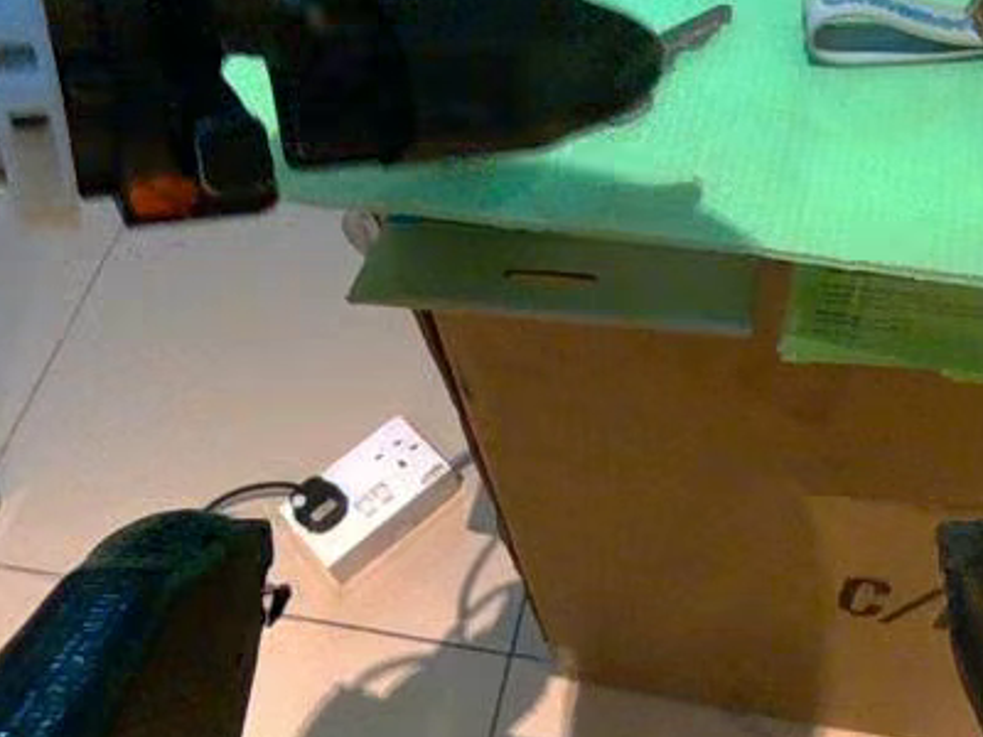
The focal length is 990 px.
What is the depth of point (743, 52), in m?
0.26
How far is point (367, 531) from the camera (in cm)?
82.0
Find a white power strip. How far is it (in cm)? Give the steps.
Position in the image: (374, 482)
Endpoints: (306, 550), (432, 447)
Apparent span = sqrt((432 - 306)^2 + (550 - 447)^2) = 163 px
True span: about 13.4 cm
Distance from the camera = focal length * true span / apparent span = 990 * 13.4 / 163 = 81.4 cm
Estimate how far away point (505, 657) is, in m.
0.78
